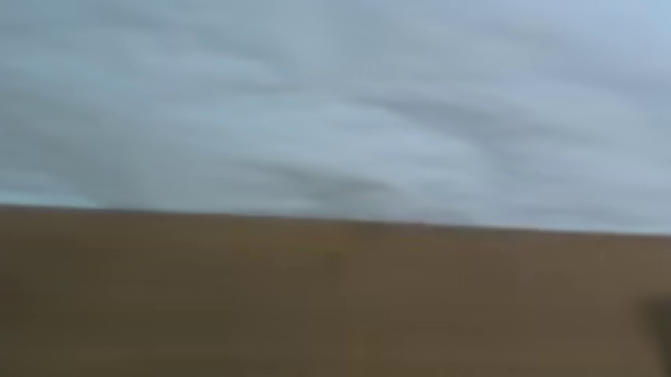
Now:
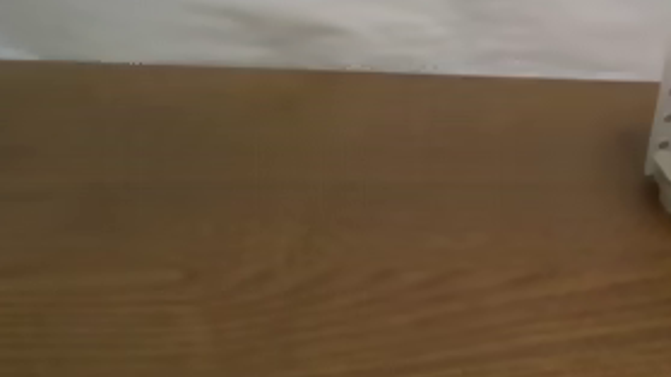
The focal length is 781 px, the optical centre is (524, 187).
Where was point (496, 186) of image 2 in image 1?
[526, 369]
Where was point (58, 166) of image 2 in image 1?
[114, 341]
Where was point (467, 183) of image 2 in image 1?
[498, 365]
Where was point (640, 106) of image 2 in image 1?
out of view
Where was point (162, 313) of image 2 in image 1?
out of view
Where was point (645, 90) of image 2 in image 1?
out of view
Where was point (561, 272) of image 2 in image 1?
out of view
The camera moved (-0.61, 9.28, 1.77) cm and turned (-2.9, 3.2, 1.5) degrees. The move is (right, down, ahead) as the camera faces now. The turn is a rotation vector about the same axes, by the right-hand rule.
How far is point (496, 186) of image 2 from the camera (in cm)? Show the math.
Same point in image 1: (526, 369)
Lens distortion: small
With the camera's turn undone = (526, 369) rotated by (2.9, -3.2, -1.5) degrees = (487, 328)
Disparity in y = 328 - 186 = 142 px
Pixels from centre = 328 - 187 = 141 px
Depth = (focal length * move down - pixels from centre * move ahead) / disparity = (781 * 9.28 - 141 * 1.77) / 142 = (7247.68 - 249.57) / 142 = 6998.11 / 142 = 49.3 cm
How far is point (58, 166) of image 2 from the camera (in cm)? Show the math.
Same point in image 1: (114, 341)
Lens distortion: small
With the camera's turn undone = (114, 341) rotated by (2.9, -3.2, -1.5) degrees = (65, 316)
Disparity in y = 316 - 166 = 150 px
Pixels from centre = 316 - 187 = 129 px
Depth = (focal length * move down - pixels from centre * move ahead) / disparity = (781 * 9.28 - 129 * 1.77) / 150 = (7247.68 - 228.33) / 150 = 7019.35 / 150 = 46.8 cm
